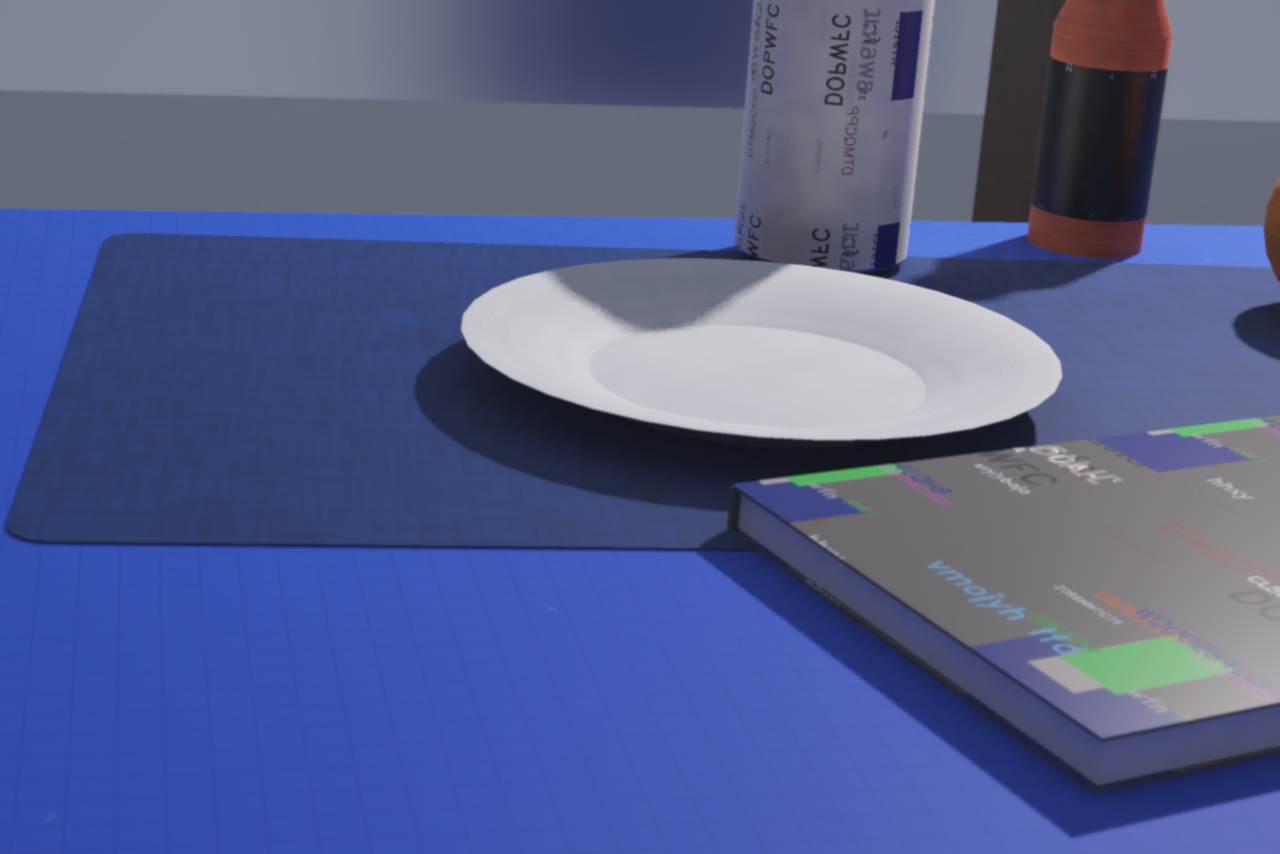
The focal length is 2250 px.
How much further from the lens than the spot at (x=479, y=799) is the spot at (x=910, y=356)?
Close to 283mm.
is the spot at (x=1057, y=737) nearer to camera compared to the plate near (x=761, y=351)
Yes.
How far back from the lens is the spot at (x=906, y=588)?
Close to 530mm.
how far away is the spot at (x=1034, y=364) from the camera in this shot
701mm from the camera.
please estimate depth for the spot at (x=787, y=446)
The depth is 655mm.
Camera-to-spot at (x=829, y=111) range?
I'd say 812mm.
